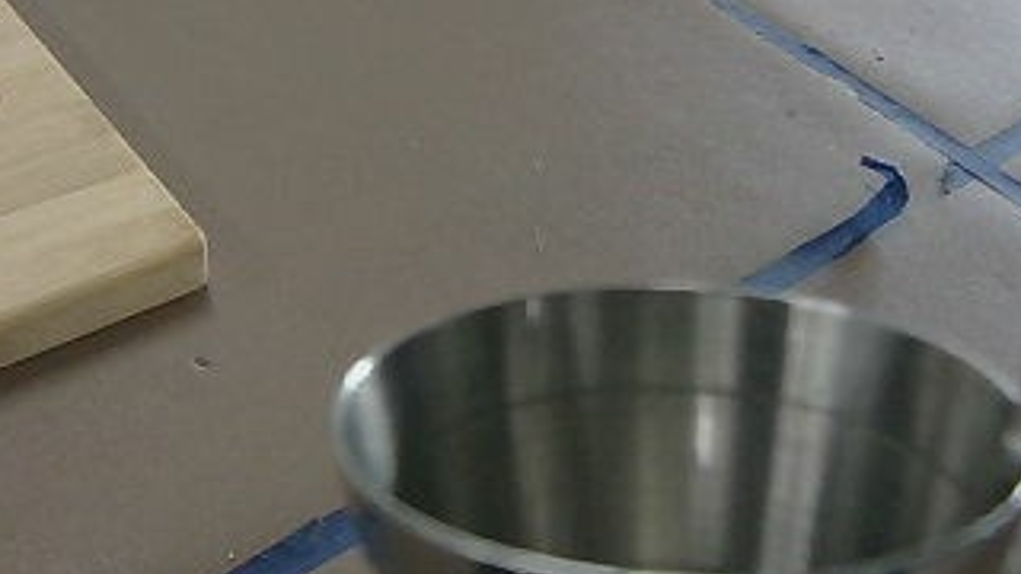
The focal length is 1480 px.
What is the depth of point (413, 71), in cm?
49.7
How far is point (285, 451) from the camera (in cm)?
36.2
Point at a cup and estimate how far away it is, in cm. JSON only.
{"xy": [687, 534], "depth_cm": 18.0}
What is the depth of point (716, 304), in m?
0.184
